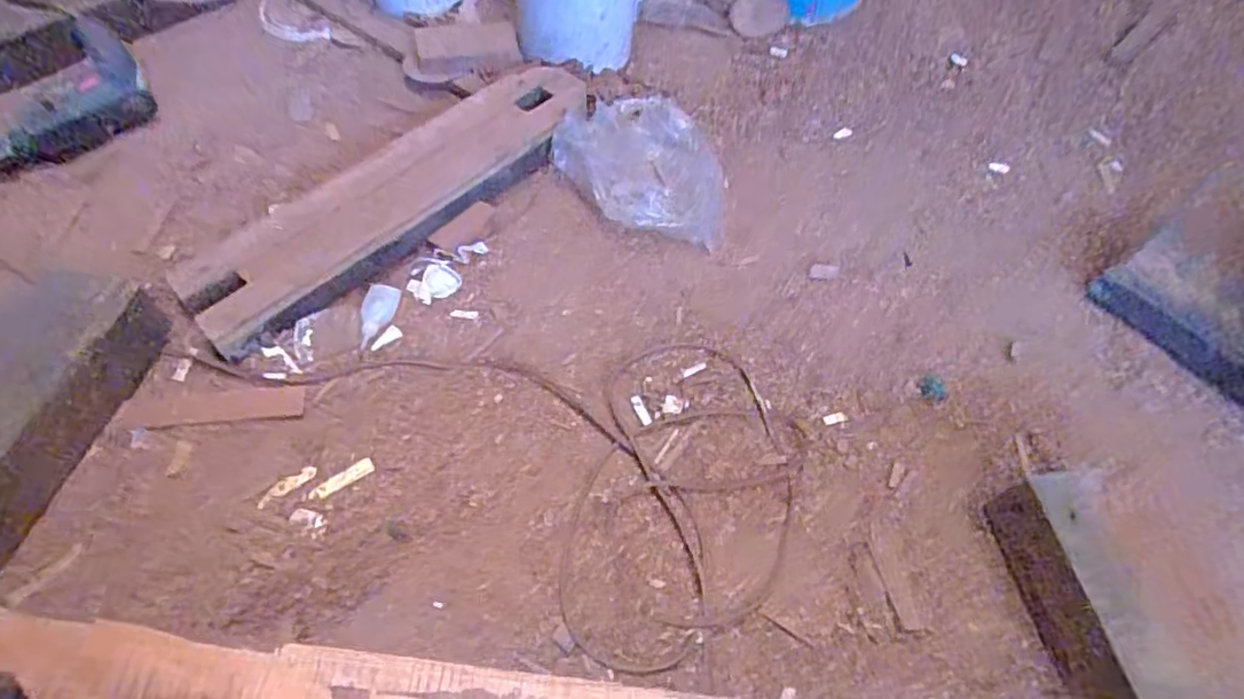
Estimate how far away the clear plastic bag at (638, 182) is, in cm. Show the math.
Edges: (555, 167), (721, 167)
Actual size ~ 21.3 cm
Apparent size = 721 - 555 = 166 px
Focal length ~ 650 px
Distance from the camera = focal length * actual size / apparent size = 650 * 21.3 / 166 = 83.4 cm
